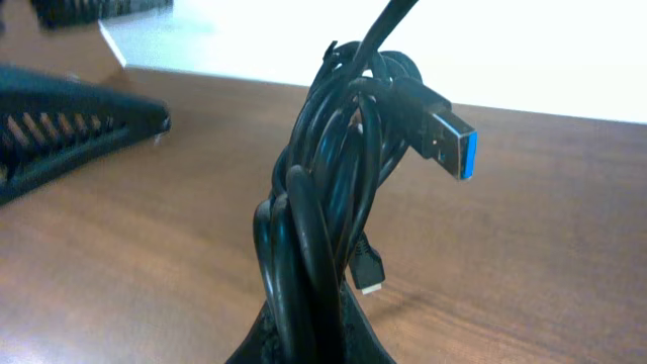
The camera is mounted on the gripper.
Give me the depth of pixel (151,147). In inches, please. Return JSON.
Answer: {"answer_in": 27.3}
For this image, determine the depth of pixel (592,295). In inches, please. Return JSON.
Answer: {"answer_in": 14.4}
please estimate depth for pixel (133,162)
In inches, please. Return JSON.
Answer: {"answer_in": 26.2}
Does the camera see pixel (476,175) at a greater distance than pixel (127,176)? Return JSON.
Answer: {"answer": false}
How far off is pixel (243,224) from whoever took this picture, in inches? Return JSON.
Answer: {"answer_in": 20.2}
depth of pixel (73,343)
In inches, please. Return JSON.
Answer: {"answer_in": 16.7}
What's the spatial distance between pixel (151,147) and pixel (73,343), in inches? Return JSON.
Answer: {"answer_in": 15.4}
